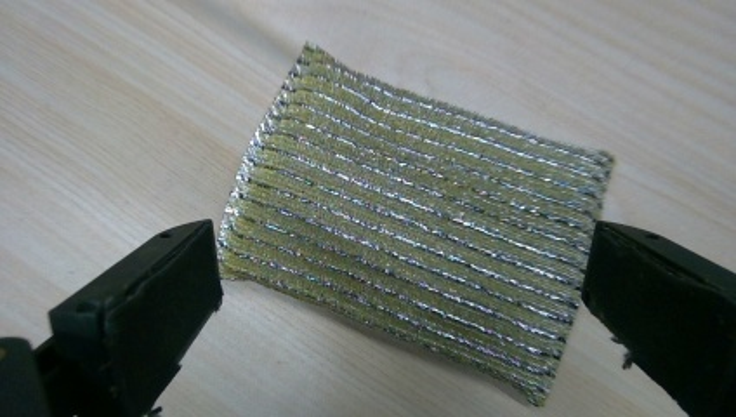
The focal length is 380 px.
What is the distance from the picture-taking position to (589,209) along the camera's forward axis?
144 millimetres

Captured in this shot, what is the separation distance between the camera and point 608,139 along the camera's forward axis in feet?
0.490

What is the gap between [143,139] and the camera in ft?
0.502

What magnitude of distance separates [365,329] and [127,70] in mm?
145

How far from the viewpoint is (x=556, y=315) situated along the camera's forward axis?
136 millimetres

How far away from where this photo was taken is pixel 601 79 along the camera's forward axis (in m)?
0.153

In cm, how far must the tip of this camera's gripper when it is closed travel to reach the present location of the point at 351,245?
3.5

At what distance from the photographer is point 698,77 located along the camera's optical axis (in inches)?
5.99

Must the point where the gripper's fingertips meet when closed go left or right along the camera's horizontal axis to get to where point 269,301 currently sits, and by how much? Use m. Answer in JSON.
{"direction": "left", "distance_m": 0.046}

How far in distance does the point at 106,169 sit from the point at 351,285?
0.360 feet

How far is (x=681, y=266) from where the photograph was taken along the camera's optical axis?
6.6 cm

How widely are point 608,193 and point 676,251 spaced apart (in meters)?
0.083

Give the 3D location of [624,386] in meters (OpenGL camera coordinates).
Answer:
(0.093, -0.065, -0.136)

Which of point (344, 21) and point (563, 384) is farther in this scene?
point (344, 21)

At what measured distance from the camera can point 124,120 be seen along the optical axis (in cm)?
15.4

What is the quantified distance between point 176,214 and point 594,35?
186mm

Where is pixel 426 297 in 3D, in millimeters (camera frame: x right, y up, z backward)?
(22, -33, -139)

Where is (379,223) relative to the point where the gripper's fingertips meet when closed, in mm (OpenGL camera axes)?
(-4, 1, -32)

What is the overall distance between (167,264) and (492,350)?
0.370 feet

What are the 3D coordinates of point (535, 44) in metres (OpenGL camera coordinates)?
(0.070, 0.068, -0.156)

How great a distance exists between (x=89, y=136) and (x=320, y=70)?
0.324 ft

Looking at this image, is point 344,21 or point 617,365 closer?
point 617,365

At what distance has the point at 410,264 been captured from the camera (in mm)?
141

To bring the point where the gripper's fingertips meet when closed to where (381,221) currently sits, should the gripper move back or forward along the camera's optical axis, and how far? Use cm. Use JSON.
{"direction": "forward", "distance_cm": 3.2}
